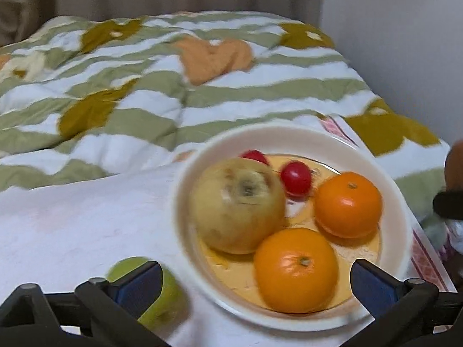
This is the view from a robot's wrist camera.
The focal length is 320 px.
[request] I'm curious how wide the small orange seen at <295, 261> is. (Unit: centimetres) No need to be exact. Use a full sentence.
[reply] The real-world width of the small orange seen at <295, 261> is close to 5 centimetres.
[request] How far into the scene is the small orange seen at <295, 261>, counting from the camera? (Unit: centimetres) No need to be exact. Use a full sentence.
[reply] Measured from the camera, the small orange seen at <295, 261> is 20 centimetres away.
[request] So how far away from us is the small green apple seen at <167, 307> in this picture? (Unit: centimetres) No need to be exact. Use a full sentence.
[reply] The range from the camera to the small green apple seen at <167, 307> is 19 centimetres.
